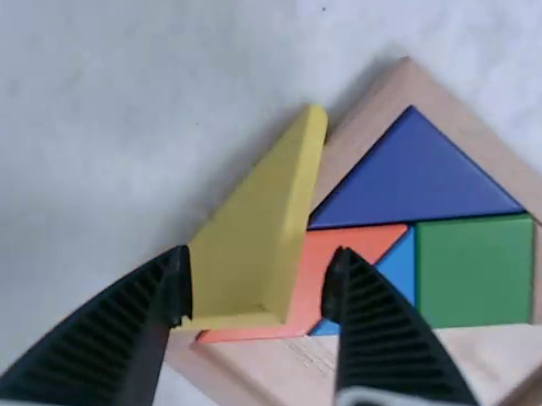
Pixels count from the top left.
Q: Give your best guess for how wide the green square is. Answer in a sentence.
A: The green square measures 0.038 meters across.
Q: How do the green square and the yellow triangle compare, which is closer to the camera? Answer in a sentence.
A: Comparing how far the green square and the yellow triangle are from the camera, the nearer is the yellow triangle.
